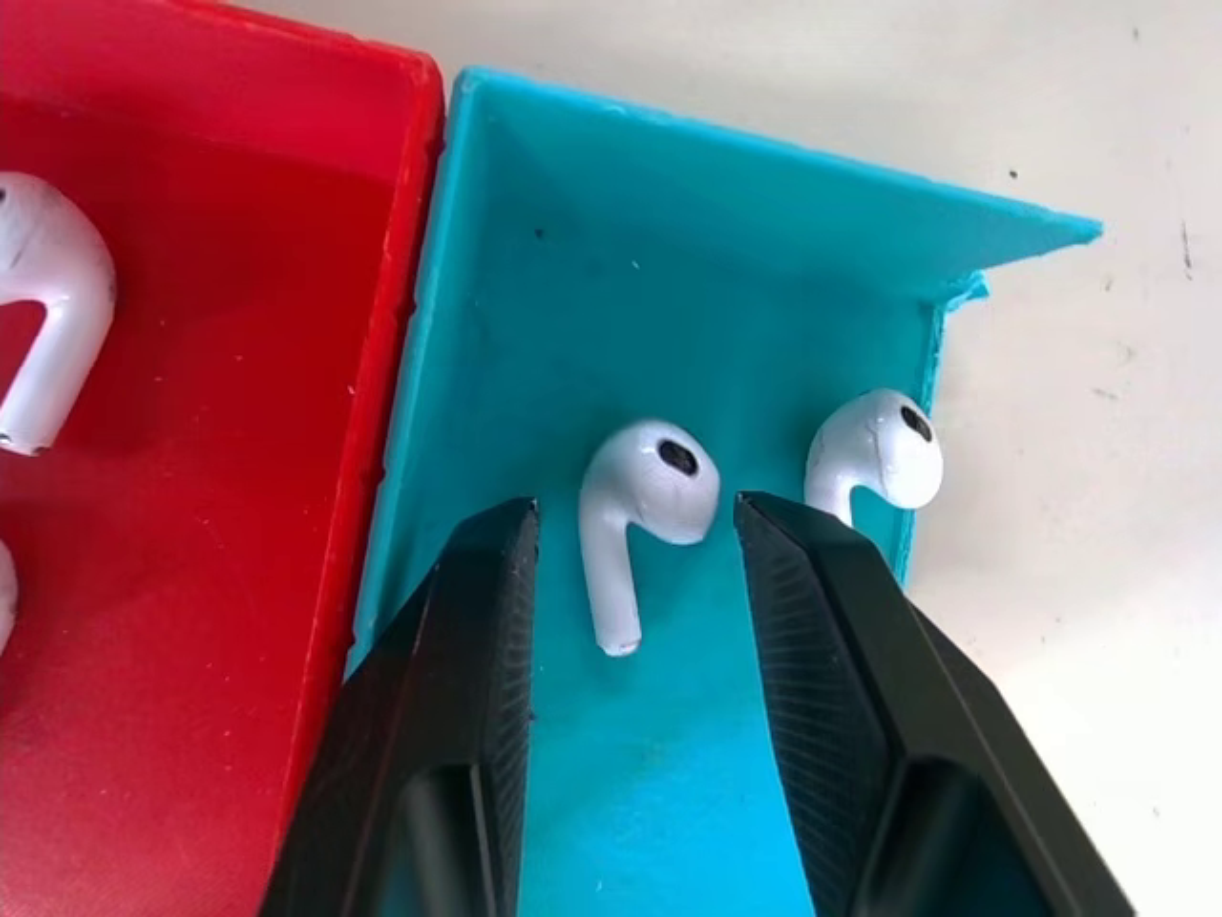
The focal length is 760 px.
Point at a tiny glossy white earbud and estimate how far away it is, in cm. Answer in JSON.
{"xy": [875, 444], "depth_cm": 11.5}
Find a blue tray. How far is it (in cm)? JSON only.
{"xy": [634, 262], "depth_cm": 12.6}
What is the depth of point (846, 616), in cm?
6.8
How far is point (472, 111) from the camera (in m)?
0.091
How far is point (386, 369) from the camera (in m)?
0.093
